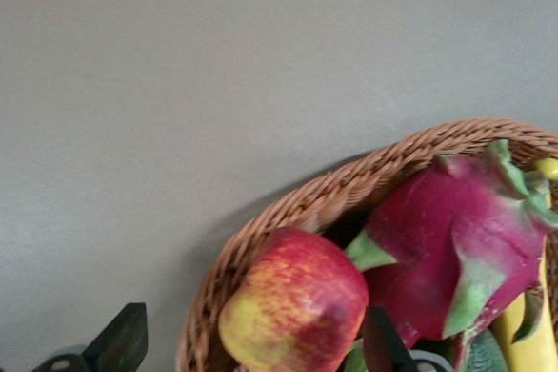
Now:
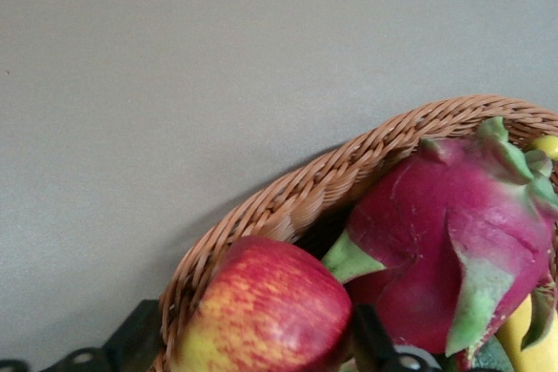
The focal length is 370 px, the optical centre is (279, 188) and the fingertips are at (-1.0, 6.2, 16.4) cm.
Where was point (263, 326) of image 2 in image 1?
[297, 296]
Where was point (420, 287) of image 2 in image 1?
[425, 280]
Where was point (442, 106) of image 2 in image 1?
[457, 126]
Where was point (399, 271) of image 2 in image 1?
[408, 265]
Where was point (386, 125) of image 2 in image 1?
[405, 140]
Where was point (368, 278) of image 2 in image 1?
[381, 269]
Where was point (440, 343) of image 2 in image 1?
[439, 329]
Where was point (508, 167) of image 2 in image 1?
[507, 184]
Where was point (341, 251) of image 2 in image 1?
[359, 245]
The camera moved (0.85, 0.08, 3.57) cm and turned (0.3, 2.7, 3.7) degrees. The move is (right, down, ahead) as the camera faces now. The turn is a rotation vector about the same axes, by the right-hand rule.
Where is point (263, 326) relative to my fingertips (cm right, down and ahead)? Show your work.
Match in image 1: (297, 296)
Lens distortion: small
With the camera's turn undone = (297, 296) rotated by (-0.3, -2.7, -3.7) degrees = (287, 297)
Parallax in y = 297 - 326 = -29 px
Pixels from centre = 297 - 188 = 109 px
Depth = (focal length × move down - pixels from centre × move ahead) / parallax = (370 × 0.08 - 109 × 3.57) / (-29) = (29.6 - 389.13) / (-29) = -359.53 / (-29) = 12.4 cm
Right of the camera = (x - centre x) × depth / focal length = (263 - 279) × 12.4 / 370 = -0.5 cm
Down from the camera = (y - centre y) × depth / focal length = (326 - 188) × 12.4 / 370 = 4.6 cm
Offset = (right, down, depth) - fingertips = (-0.5, 4.6, 12.4) - (-1.0, 6.2, 16.4) = (0.5, -1.6, -4.0) cm
Is that point where the fingertips would close? no
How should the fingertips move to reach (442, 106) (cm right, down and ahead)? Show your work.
Match in image 1: (457, 126)
Lens distortion: small
With the camera's turn undone = (457, 126) rotated by (-0.3, -2.7, -3.7) degrees = (432, 119)
Parallax in y = 119 - 106 = 13 px
Pixels from centre = 119 - 188 = -69 px
Depth = (focal length × move down - pixels from centre × move ahead) / parallax = (370 × 0.08 - (-69) × 3.57) / 13 = (29.6 - (-246.33)) / 13 = 275.93 / 13 = 21.2 cm
Right of the camera = (x - centre x) × depth / focal length = (442 - 279) × 21.2 / 370 = 9.3 cm
Down from the camera = (y - centre y) × depth / focal length = (106 - 188) × 21.2 / 370 = -4.7 cm
Offset = (right, down, depth) - fingertips = (9.3, -4.7, 21.2) - (-1.0, 6.2, 16.4) = (10.3, -10.9, 4.8) cm
Is that point where the fingertips would close? no
